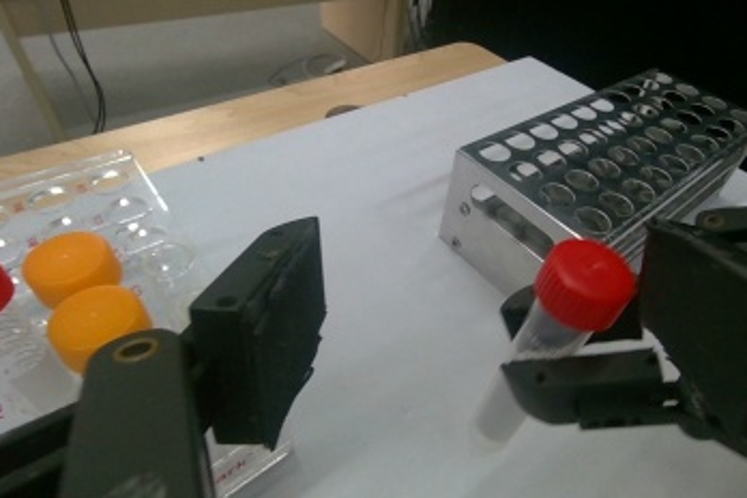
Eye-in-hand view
Q: Drawing a vertical line through the orange-capped tube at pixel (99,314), how many of the red cap at pixel (587,280) and the orange-capped tube lie strictly to its right in the picture: none or one?
A: one
Q: If the red cap at pixel (587,280) and the orange-capped tube traded places in a tray, with the red cap at pixel (587,280) moving to where the orange-capped tube is, which way in the image would the red cap at pixel (587,280) move, right or left?
A: left
